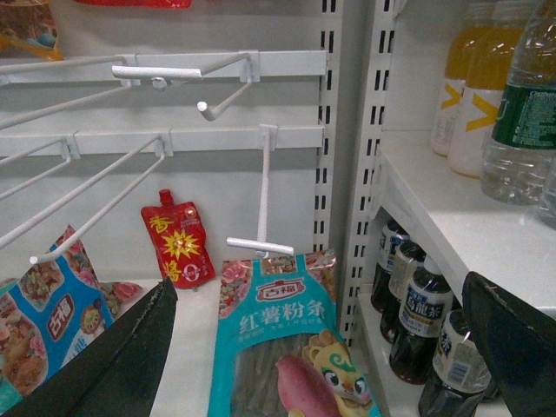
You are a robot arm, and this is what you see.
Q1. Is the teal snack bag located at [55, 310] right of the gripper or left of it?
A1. Left

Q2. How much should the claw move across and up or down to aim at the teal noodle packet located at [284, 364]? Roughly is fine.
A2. 1 cm left and 30 cm down

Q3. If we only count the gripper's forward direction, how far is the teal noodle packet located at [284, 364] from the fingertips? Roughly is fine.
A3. 20 cm

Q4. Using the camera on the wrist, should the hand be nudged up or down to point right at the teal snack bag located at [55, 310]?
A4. Down

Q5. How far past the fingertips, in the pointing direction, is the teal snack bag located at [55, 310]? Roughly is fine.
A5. 16 cm

